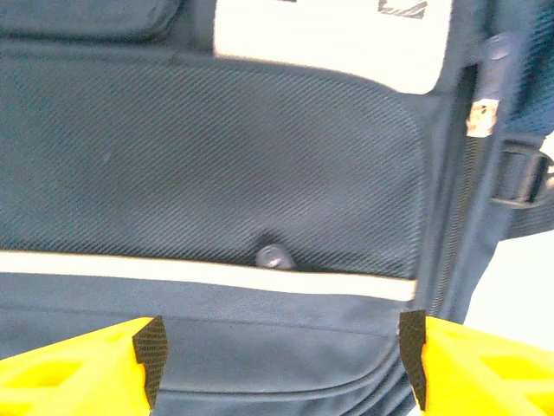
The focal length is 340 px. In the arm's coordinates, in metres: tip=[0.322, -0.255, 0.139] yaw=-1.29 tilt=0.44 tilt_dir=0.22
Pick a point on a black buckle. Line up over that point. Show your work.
Black buckle: pixel (525, 175)
Going straight down, the gripper lands at: (280, 275)
Offset right in the picture ≈ 0.134 m
Offset up in the picture ≈ 0.048 m
Picture right, in the arm's axes = (cos(yaw), sin(yaw)) = (cos(-1.29), sin(-1.29)) = (0.277, -0.961)
Picture up, in the arm's axes = (-sin(yaw), cos(yaw)) = (0.961, 0.277)
Move = offset right × picture right + offset up × picture up = 0.134 × (0.277, -0.961) + 0.048 × (0.961, 0.277) = (0.083, -0.115) m
Target = tip + move = (0.322, -0.255) + (0.083, -0.115) = (0.405, -0.370) m
Distance to move = √(0.083² + (-0.115)²) = 0.142 m
Already lined up (within 0.02 m)? 0.142 ≥ 0.02, so no
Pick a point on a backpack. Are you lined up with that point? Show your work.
Backpack: pixel (275, 177)
Going straight down, the gripper lands at: (280, 275)
Offset right in the picture ≈ -0.001 m
Offset up in the picture ≈ 0.046 m
Picture right, in the arm's axes = (cos(yaw), sin(yaw)) = (cos(-1.29), sin(-1.29)) = (0.277, -0.961)
Picture up, in the arm's axes = (-sin(yaw), cos(yaw)) = (0.961, 0.277)
Move = offset right × picture right + offset up × picture up = -0.001 × (0.277, -0.961) + 0.046 × (0.961, 0.277) = (0.044, 0.014) m
Target = tip + move = (0.322, -0.255) + (0.044, 0.014) = (0.366, -0.241) m
Distance to move = √(0.044² + 0.014²) = 0.046 m
Lined up (within 0.02 m)? 0.046 ≥ 0.02, so no
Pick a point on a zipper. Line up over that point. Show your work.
Zipper: pixel (499, 48)
Going straight down, the gripper lands at: (280, 275)
Offset right in the picture ≈ 0.104 m
Offset up in the picture ≈ 0.105 m
Picture right, in the arm's axes = (cos(yaw), sin(yaw)) = (cos(-1.29), sin(-1.29)) = (0.277, -0.961)
Picture up, in the arm's axes = (-sin(yaw), cos(yaw)) = (0.961, 0.277)
Move = offset right × picture right + offset up × picture up = 0.104 × (0.277, -0.961) + 0.105 × (0.961, 0.277) = (0.130, -0.071) m
Target = tip + move = (0.322, -0.255) + (0.130, -0.071) = (0.452, -0.326) m
Distance to move = √(0.130² + (-0.071)²) = 0.148 m
Already lined up (within 0.02 m)? 0.148 ≥ 0.02, so no
